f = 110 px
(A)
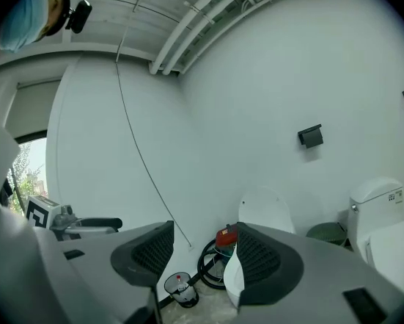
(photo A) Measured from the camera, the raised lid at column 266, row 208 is 65.9 cm away.
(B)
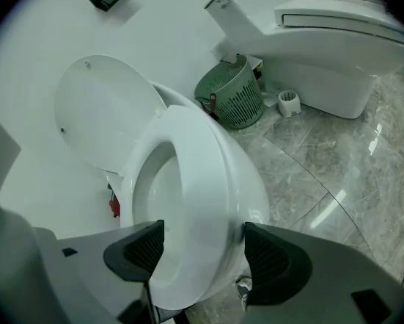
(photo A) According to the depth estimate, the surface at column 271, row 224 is 61.1 cm from the camera.
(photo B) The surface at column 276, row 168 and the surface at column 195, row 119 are 43.4 cm apart.
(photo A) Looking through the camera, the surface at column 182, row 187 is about 108.7 cm away.
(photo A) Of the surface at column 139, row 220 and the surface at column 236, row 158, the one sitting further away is the surface at column 236, row 158.
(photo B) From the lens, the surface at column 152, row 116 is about 32.1 cm away.
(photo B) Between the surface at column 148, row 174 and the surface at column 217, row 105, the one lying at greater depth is the surface at column 217, row 105.
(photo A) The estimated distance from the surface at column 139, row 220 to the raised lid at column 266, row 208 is 94.5 cm.
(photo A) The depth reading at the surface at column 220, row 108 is 119.4 cm.
